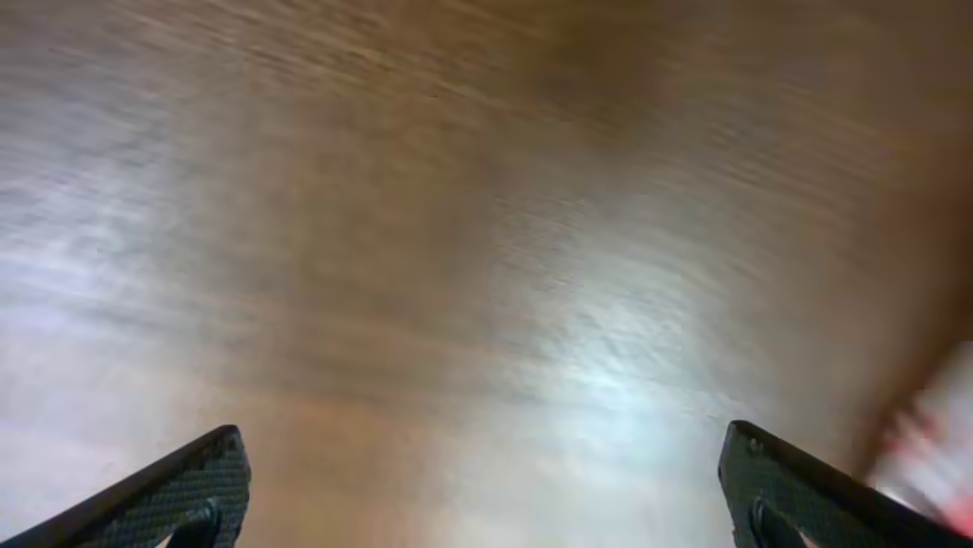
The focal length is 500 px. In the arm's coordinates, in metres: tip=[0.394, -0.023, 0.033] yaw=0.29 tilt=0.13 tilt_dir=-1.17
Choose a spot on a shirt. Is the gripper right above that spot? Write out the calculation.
Shirt: at (937, 449)
Going straight down, the gripper lands at: (483, 324)
Error right in the image ≈ 0.149 m
Error up in the image ≈ -0.054 m
Image right, in the arm's axes = (cos(yaw), sin(yaw)) = (cos(0.29), sin(0.29)) = (0.958, 0.286)
Image up, in the arm's axes = (-sin(yaw), cos(yaw)) = (-0.286, 0.958)
Move = error right × image right + error up × image up = 0.149 × (0.958, 0.286) + (-0.054) × (-0.286, 0.958) = (0.158, -0.009) m
Goal = tip + move = (0.394, -0.023) + (0.158, -0.009) = (0.552, -0.032) m
Length of the move = √(0.158² + (-0.009)²) = 0.158 m
Lined up (within 0.02 m)? 0.158 ≥ 0.02, so no
